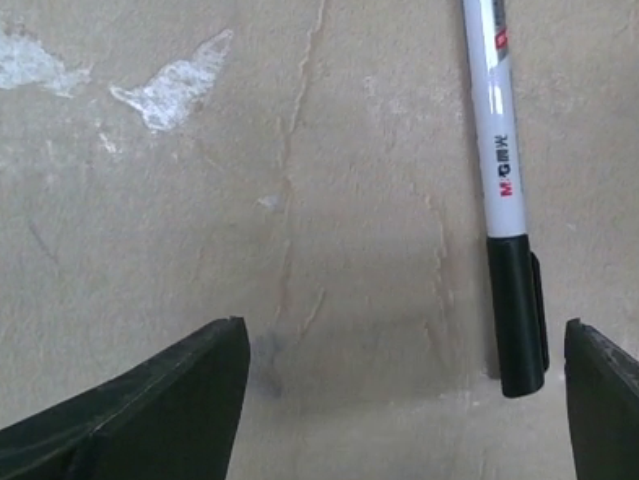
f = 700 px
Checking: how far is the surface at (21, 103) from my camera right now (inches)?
It's 6.9 inches away.
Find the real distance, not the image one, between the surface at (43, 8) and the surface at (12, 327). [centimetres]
Estimated: 7.5 centimetres.
